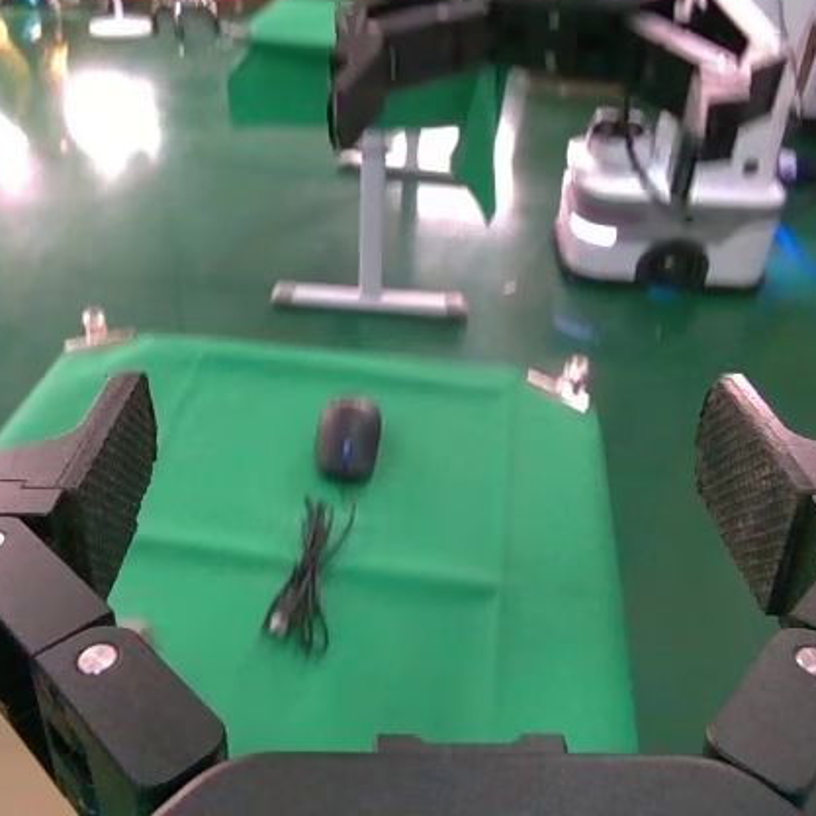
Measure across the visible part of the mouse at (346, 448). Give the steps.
Actual span ≈ 8.4 cm
Opposite edges: (342, 482), (354, 396)
Apparent span = √((354 − 342)² + (482 − 396)²) = 87 px
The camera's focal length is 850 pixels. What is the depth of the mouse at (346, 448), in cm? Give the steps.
Depth = focal length × actual span / apparent span = 850 × 8.4 / 87 = 82.1 cm
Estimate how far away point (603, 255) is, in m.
2.393
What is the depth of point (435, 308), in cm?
229.8
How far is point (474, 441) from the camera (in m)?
0.834
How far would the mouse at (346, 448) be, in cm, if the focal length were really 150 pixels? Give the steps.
Depth = focal length × actual span / apparent span = 150 × 8.4 / 87 = 14.5 cm
